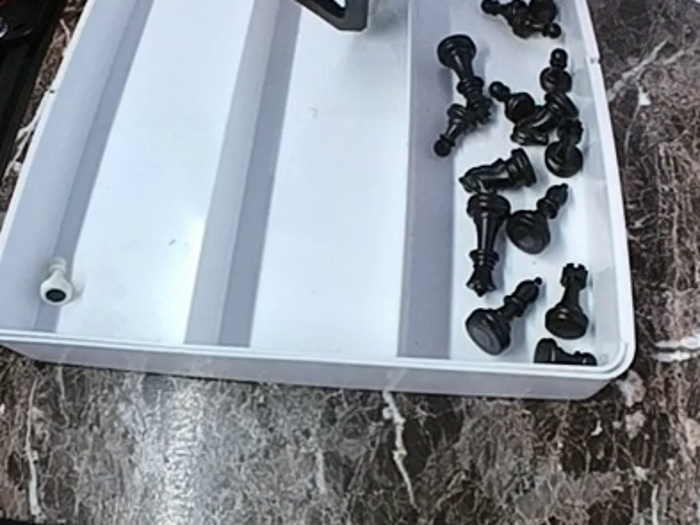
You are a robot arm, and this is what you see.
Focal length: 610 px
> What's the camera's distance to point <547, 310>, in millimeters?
237 millimeters, roughly.
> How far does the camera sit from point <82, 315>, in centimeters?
About 27 centimeters from the camera.
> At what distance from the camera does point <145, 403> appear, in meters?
I'd say 0.25 meters.
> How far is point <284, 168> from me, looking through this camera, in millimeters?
It's 285 millimeters away.
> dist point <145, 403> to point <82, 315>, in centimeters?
The distance is about 6 centimeters.
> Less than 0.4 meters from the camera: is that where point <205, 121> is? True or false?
true
